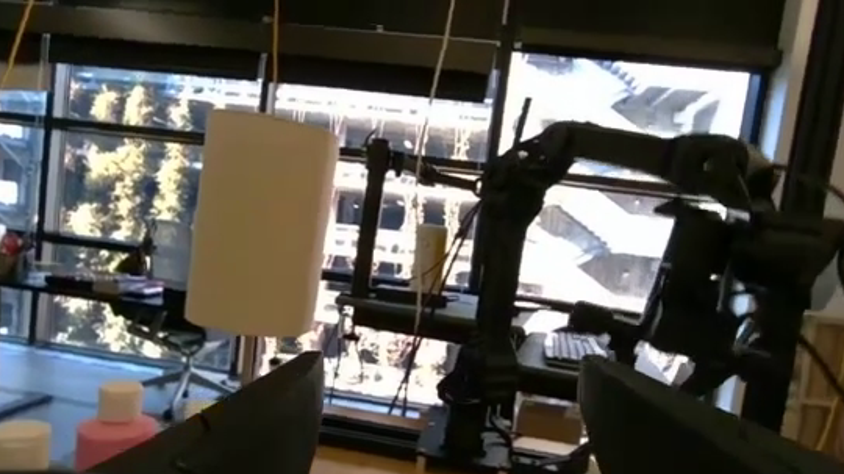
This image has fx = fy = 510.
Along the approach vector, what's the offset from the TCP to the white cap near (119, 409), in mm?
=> Still 199 mm.
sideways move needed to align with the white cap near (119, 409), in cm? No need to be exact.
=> Roughly 21 cm to the left for the white cap near (119, 409).
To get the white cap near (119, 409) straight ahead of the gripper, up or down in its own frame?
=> In the gripper's frame, pointing straight at the white cap near (119, 409) requires the gripper to move down.
